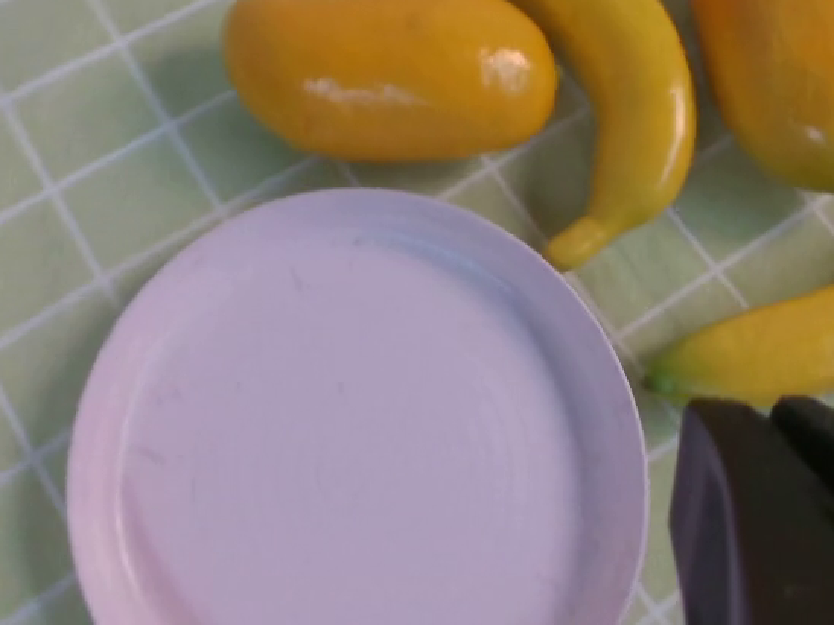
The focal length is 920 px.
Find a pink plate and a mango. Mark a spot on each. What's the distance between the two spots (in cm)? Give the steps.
Pink plate: pixel (355, 412), depth ≈ 32.1 cm
Mango: pixel (393, 63), depth ≈ 30.9 cm
Gap in the image plane ≈ 12.0 cm
Depth gap = 32.1 − 30.9 = 1.2 cm
Straight-line distance = √(gap in the image plane² + depth gap²) = √(12.0² + 1.2²) = 12.1 cm
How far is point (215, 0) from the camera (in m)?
0.37
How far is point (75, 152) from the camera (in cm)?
35.1
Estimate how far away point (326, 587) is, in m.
0.30
